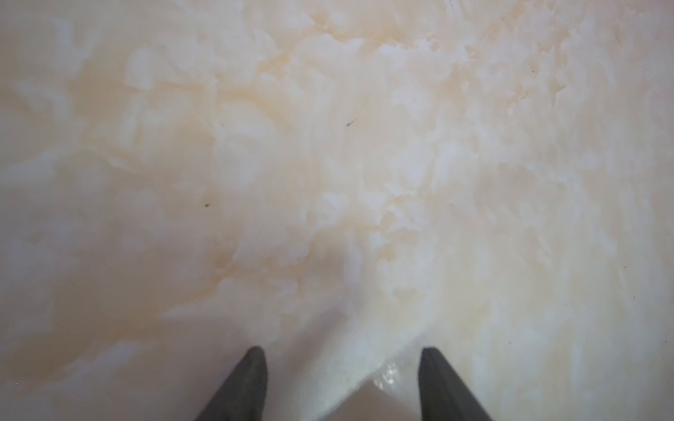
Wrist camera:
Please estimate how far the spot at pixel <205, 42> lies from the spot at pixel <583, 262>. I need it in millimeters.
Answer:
224
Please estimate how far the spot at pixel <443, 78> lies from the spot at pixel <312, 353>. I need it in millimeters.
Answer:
125
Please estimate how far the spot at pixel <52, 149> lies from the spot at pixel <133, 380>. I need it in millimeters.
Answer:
57
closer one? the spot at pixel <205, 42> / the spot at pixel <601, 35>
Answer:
spot at pixel <205, 42>
